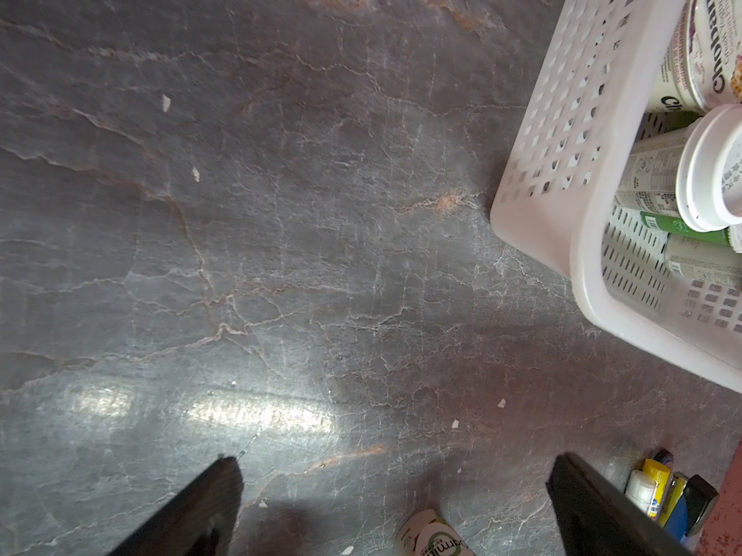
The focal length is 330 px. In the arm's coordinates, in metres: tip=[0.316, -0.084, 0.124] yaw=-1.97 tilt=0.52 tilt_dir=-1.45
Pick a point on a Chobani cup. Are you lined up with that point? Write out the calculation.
Chobani cup: at (719, 49)
Spot straight below the gripper: (312, 338)
Gap right in the image ≈ 0.254 m
Gap up in the image ≈ 0.162 m
Image right, in the arm's axes = (cos(yaw), sin(yaw)) = (cos(-1.97), sin(-1.97)) = (-0.389, -0.921)
Image up, in the arm's axes = (-sin(yaw), cos(yaw)) = (0.921, -0.389)
Move = gap right * image right + gap up * image up = 0.254 * (-0.389, -0.921) + 0.162 * (0.921, -0.389) = (0.050, -0.297) m
Goal = tip + move = (0.316, -0.084) + (0.050, -0.297) = (0.366, -0.381) m
Distance to move = sqrt(0.050^2 + (-0.297)^2) = 0.301 m
Lined up (within 0.02 m)? 0.301 >= 0.02, so no
